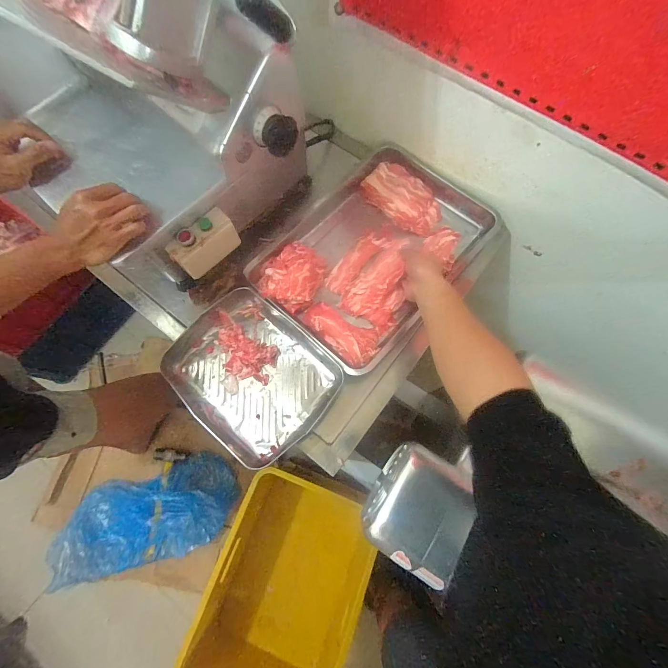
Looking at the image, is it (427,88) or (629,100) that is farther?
(427,88)

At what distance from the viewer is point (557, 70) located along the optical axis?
0.482m

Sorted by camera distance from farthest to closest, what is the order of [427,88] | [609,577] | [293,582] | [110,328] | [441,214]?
[110,328], [293,582], [441,214], [427,88], [609,577]

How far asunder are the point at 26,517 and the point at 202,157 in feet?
5.036

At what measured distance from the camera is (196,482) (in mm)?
1270

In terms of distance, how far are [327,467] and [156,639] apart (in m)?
1.185

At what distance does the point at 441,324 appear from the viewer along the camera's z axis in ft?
1.648

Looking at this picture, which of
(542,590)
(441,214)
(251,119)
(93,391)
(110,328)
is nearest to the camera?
(542,590)

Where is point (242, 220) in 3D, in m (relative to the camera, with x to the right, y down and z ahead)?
(-0.194, -0.240, 0.687)

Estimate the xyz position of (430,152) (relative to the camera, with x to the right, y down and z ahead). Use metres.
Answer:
(0.218, -0.411, 0.736)

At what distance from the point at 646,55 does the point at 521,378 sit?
17.60 inches

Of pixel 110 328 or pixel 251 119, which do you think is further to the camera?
pixel 110 328

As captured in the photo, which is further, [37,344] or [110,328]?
[110,328]

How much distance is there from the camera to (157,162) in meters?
0.562

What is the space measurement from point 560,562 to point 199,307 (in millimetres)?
695

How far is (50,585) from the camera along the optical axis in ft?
3.947

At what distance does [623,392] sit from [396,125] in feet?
2.946

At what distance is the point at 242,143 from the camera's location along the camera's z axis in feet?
1.859

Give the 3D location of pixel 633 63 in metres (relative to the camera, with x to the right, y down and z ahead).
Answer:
(0.399, -0.359, 0.432)

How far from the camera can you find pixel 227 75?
56.0 cm

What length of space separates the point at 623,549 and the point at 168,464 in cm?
138.2

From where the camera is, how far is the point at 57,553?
1.212 metres

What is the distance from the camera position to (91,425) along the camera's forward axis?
770mm
